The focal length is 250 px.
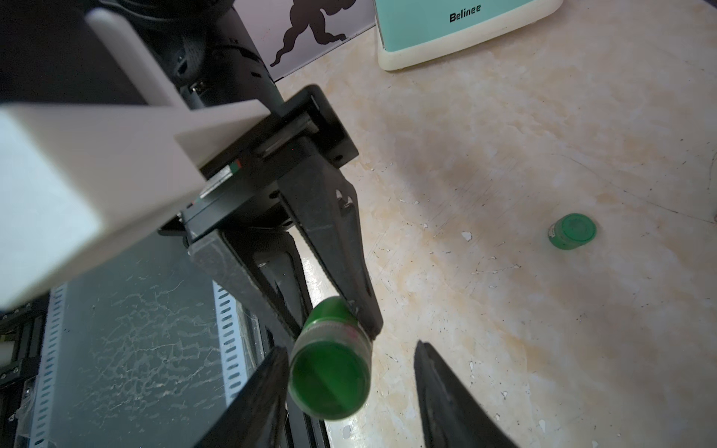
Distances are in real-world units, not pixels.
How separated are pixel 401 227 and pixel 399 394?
197 millimetres

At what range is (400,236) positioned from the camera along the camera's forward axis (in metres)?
0.364

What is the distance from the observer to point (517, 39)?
0.418 m

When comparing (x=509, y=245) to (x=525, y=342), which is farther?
(x=509, y=245)

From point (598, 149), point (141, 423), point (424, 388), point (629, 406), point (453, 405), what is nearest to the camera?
point (453, 405)

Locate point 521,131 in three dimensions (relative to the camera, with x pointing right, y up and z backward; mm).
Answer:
(252, 115, -368)

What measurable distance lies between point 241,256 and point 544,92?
472 mm

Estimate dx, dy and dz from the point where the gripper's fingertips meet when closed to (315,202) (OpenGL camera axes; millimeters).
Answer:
(-14, 56, -7)

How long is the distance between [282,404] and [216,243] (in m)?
0.064

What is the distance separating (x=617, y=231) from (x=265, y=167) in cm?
40.4

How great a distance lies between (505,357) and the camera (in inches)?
11.32

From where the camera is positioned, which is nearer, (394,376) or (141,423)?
(394,376)

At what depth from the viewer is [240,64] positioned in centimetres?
13.5

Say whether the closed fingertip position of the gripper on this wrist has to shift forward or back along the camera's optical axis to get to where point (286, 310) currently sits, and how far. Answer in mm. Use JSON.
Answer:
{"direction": "forward", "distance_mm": 24}

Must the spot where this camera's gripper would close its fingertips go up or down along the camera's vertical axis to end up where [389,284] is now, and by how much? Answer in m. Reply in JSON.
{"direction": "down", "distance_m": 0.037}

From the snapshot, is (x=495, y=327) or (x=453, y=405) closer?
(x=453, y=405)

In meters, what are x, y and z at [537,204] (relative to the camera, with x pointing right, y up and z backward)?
(0.249, 0.014, -0.331)

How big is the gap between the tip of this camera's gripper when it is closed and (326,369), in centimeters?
1.0

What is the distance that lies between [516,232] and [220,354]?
44.9 centimetres

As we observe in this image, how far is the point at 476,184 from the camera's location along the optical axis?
36.0 cm

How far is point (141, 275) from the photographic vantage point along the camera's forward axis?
18.37 inches

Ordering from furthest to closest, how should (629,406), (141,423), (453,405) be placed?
1. (141,423)
2. (629,406)
3. (453,405)

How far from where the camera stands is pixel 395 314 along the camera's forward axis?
0.333 meters

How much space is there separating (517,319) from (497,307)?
23 mm

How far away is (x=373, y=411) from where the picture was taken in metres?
0.304

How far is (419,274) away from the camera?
34.1 centimetres

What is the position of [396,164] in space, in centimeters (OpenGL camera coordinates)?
(7.6, 7.7, -40.4)
